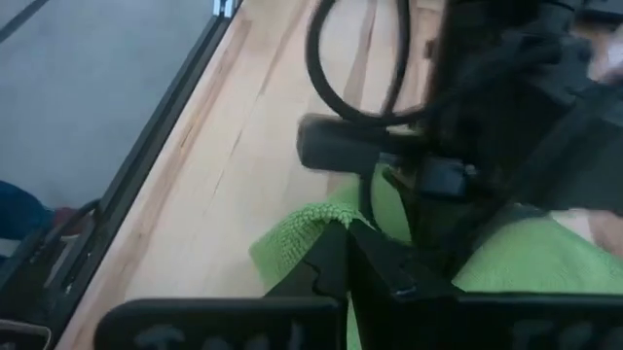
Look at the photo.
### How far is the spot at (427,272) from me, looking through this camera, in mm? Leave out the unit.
68

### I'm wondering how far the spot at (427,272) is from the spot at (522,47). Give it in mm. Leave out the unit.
120

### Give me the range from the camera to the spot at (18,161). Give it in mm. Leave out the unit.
1041

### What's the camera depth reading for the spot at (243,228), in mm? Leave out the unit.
206

